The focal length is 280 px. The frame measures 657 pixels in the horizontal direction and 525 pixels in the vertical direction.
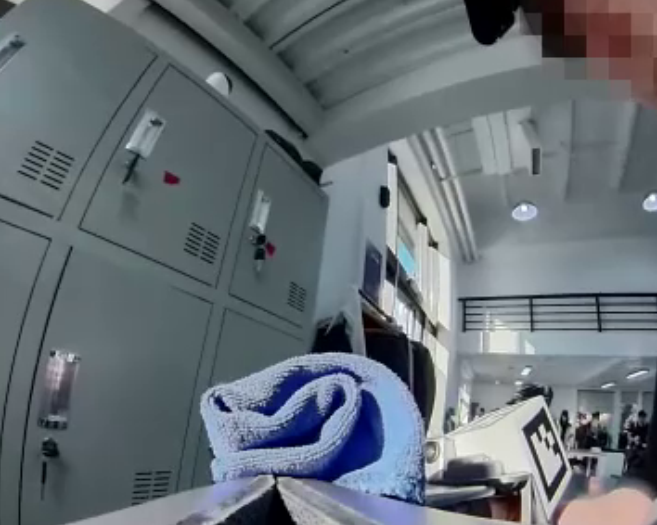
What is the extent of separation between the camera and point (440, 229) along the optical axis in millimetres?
5422

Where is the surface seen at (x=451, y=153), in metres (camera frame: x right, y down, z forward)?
(2.142, -1.954, 4.945)

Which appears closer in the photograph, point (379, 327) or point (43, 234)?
point (43, 234)

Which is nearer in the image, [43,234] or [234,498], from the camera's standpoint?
[234,498]

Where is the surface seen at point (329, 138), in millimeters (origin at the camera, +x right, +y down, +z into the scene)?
(20, -763, 1756)

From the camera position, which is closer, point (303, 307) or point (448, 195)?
point (303, 307)

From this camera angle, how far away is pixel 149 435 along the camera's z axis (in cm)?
32.6

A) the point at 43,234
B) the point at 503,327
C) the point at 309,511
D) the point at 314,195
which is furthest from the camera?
the point at 503,327

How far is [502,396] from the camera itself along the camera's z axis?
15.207 feet

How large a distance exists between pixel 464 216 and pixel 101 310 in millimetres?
5953

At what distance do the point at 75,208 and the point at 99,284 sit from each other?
0.12 m

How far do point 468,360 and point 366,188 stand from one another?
4.26 meters

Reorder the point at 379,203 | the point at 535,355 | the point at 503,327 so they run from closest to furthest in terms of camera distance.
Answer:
the point at 379,203 < the point at 535,355 < the point at 503,327

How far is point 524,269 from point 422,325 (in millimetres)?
2655

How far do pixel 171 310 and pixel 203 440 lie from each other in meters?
0.25

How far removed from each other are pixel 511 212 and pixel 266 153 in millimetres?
6217

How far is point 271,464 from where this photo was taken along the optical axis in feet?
0.24

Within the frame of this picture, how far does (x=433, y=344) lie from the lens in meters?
4.57

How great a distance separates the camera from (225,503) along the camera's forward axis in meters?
0.06

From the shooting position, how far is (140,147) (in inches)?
17.21

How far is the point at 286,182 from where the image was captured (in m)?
0.78

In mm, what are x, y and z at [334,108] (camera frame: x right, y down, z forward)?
(63, -987, 1806)

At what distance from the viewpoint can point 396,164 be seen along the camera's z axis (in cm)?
452.2
